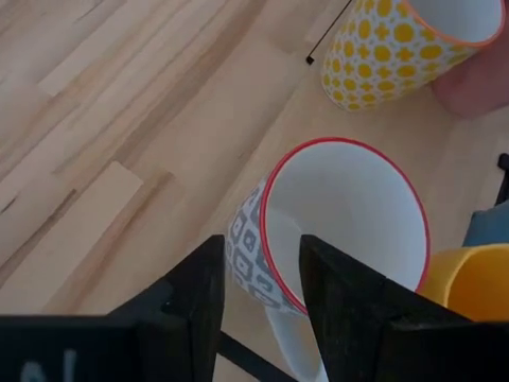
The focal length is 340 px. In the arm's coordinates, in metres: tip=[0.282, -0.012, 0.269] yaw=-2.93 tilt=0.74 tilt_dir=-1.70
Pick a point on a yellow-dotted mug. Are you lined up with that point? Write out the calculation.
Yellow-dotted mug: pixel (404, 38)
Where the gripper would land, going straight down: (246, 262)
Offset right in the image: about 0.106 m
Offset up in the image: about 0.141 m
Image right, in the arm's axes = (cos(yaw), sin(yaw)) = (cos(-2.93), sin(-2.93)) = (-0.978, -0.210)
Image up, in the arm's axes = (-sin(yaw), cos(yaw)) = (0.210, -0.978)
Move = offset right * image right + offset up * image up = 0.106 * (-0.978, -0.210) + 0.141 * (0.210, -0.978) = (-0.074, -0.160) m
Goal = tip + move = (0.282, -0.012) + (-0.074, -0.160) = (0.208, -0.172) m
Distance to move = sqrt((-0.074)^2 + (-0.160)^2) = 0.176 m
Lined up (within 0.02 m)? 0.176 >= 0.02, so no
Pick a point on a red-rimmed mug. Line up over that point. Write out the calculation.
Red-rimmed mug: pixel (340, 178)
Where the gripper would land, going straight down: (246, 262)
Offset right in the image: about 0.043 m
Offset up in the image: about 0.038 m
Image right, in the arm's axes = (cos(yaw), sin(yaw)) = (cos(-2.93), sin(-2.93)) = (-0.978, -0.210)
Image up, in the arm's axes = (-sin(yaw), cos(yaw)) = (0.210, -0.978)
Move = offset right * image right + offset up * image up = 0.043 * (-0.978, -0.210) + 0.038 * (0.210, -0.978) = (-0.034, -0.046) m
Goal = tip + move = (0.282, -0.012) + (-0.034, -0.046) = (0.248, -0.058) m
Distance to move = sqrt((-0.034)^2 + (-0.046)^2) = 0.057 m
Lined up before the move (within 0.02 m)? 0.057 >= 0.02, so no
